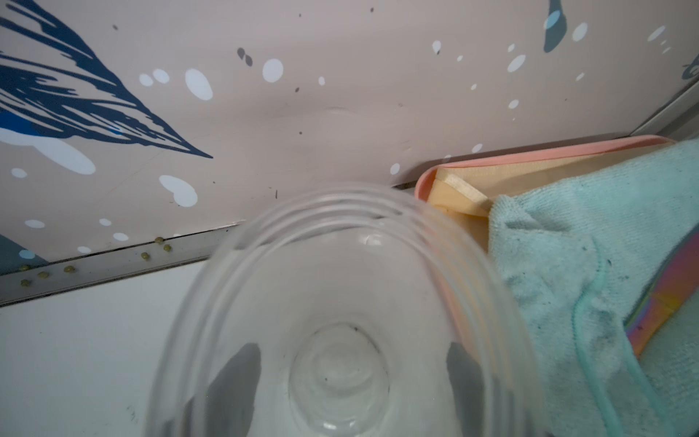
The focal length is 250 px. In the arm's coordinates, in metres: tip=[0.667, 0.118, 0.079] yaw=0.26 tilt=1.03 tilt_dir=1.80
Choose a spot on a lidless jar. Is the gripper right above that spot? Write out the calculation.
Lidless jar: pixel (341, 321)
Going straight down, the gripper lands at: (348, 365)
Error right in the picture: about -0.004 m
Error up in the picture: about 0.023 m
Picture right, in the arm's axes = (cos(yaw), sin(yaw)) = (cos(0.26), sin(0.26)) = (0.966, 0.257)
Picture up, in the arm's axes = (-sin(yaw), cos(yaw)) = (-0.257, 0.966)
Move = error right * picture right + error up * picture up = -0.004 * (0.966, 0.257) + 0.023 * (-0.257, 0.966) = (-0.010, 0.021) m
Goal = tip + move = (0.667, 0.118) + (-0.010, 0.021) = (0.657, 0.139) m
Distance to move = sqrt((-0.010)^2 + 0.021^2) = 0.023 m
Lined up (within 0.02 m)? 0.023 >= 0.02, so no
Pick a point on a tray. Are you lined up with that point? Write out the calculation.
Tray: pixel (539, 156)
Going straight down, the gripper lands at: (348, 365)
Error right in the picture: about 0.160 m
Error up in the picture: about 0.144 m
Picture right, in the arm's axes = (cos(yaw), sin(yaw)) = (cos(0.26), sin(0.26)) = (0.966, 0.257)
Picture up, in the arm's axes = (-sin(yaw), cos(yaw)) = (-0.257, 0.966)
Move = error right * picture right + error up * picture up = 0.160 * (0.966, 0.257) + 0.144 * (-0.257, 0.966) = (0.118, 0.180) m
Goal = tip + move = (0.667, 0.118) + (0.118, 0.180) = (0.785, 0.298) m
Distance to move = sqrt(0.118^2 + 0.180^2) = 0.215 m
Lined up (within 0.02 m)? 0.215 >= 0.02, so no
